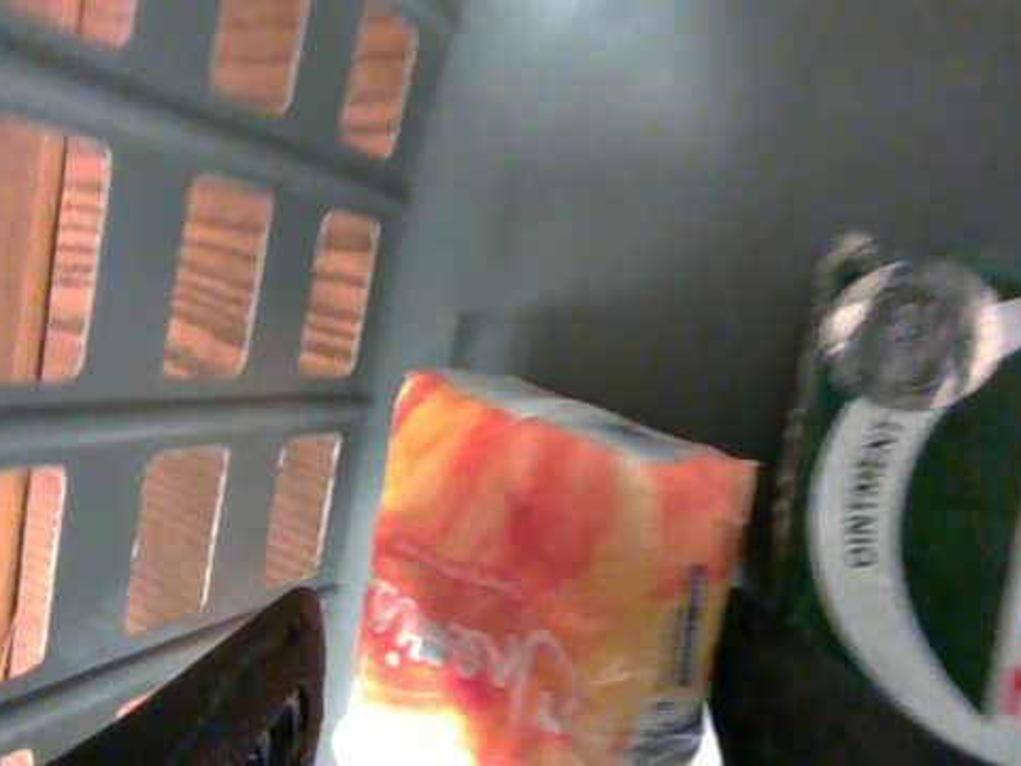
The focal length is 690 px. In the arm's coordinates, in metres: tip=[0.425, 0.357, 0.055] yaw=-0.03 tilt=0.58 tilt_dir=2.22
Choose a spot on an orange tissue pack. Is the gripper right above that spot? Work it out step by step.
Orange tissue pack: pixel (562, 520)
Spot straight below the gripper: (503, 629)
Error right in the picture ≈ 0.011 m
Error up in the picture ≈ 0.018 m
Picture right, in the arm's axes = (cos(yaw), sin(yaw)) = (cos(-0.03), sin(-0.03)) = (1.000, -0.030)
Picture up, in the arm's axes = (-sin(yaw), cos(yaw)) = (0.030, 1.000)
Move = error right · picture right + error up · picture up = 0.011 · (1.000, -0.030) + 0.018 · (0.030, 1.000) = (0.012, 0.018) m
Target = tip + move = (0.425, 0.357) + (0.012, 0.018) = (0.437, 0.375) m
Distance to move = √(0.012² + 0.018²) = 0.022 m
Lined up (within 0.02 m)? 0.022 ≥ 0.02, so no
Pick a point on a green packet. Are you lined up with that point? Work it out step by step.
Green packet: pixel (979, 513)
Spot straight below the gripper: (503, 629)
Error right in the picture ≈ 0.057 m
Error up in the picture ≈ 0.019 m
Picture right, in the arm's axes = (cos(yaw), sin(yaw)) = (cos(-0.03), sin(-0.03)) = (1.000, -0.030)
Picture up, in the arm's axes = (-sin(yaw), cos(yaw)) = (0.030, 1.000)
Move = error right · picture right + error up · picture up = 0.057 · (1.000, -0.030) + 0.019 · (0.030, 1.000) = (0.058, 0.017) m
Target = tip + move = (0.425, 0.357) + (0.058, 0.017) = (0.483, 0.374) m
Distance to move = √(0.058² + 0.017²) = 0.060 m
Lined up (within 0.02 m)? 0.060 ≥ 0.02, so no
